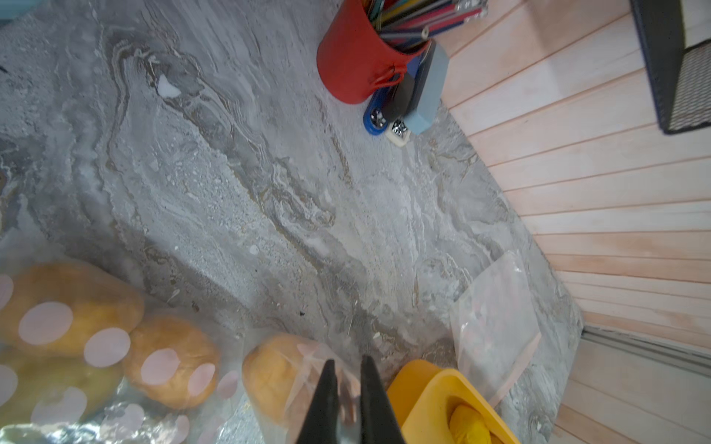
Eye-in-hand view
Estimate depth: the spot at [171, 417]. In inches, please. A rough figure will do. around 8in
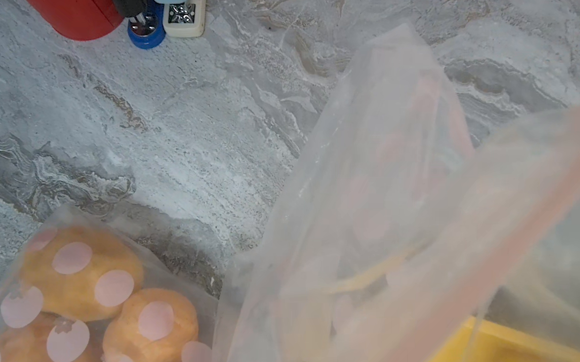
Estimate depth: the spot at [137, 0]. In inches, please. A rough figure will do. around 12in
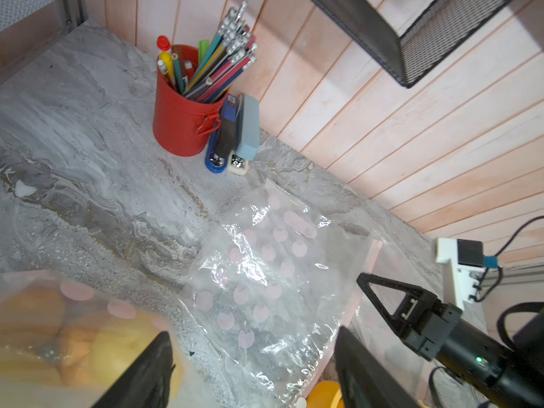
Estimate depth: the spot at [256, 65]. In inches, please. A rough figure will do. around 16in
